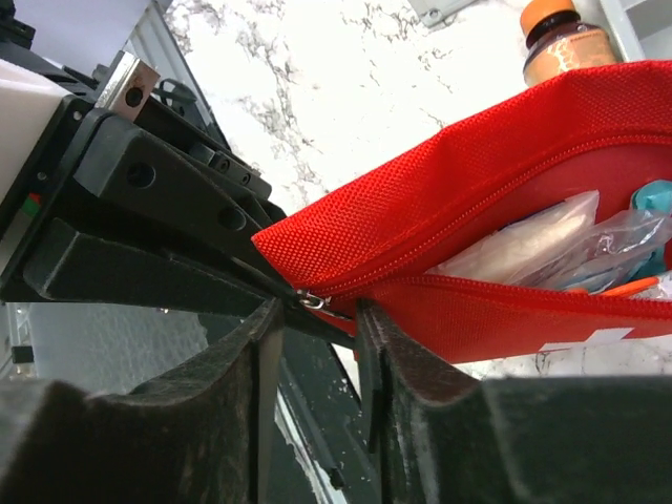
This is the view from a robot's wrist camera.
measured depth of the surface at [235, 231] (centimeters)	14.0
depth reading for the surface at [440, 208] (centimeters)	12.4
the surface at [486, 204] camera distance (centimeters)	12.9
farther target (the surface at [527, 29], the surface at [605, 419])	surface at [527, 29]
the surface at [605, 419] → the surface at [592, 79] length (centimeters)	11.9
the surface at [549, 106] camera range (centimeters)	12.0
